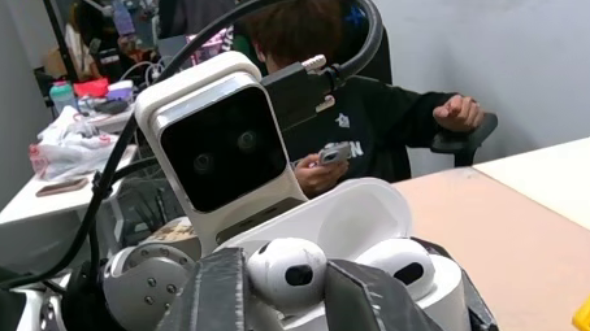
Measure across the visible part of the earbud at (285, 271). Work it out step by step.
Actual span ~ 1.5 cm
Opposite edges: (281, 312), (290, 238)
Span in pixels = sqrt((290 - 281)**2 + (312 - 238)**2) = 75 px
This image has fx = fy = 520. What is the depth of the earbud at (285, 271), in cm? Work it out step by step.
Depth = focal length * actual span / span in pixels = 520 * 1.5 / 75 = 10.4 cm
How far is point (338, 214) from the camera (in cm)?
16.5
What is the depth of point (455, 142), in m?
1.081
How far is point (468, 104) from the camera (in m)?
1.039
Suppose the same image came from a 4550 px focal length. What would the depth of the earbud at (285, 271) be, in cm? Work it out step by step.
Depth = focal length * actual span / span in pixels = 4550 * 1.5 / 75 = 91.0 cm
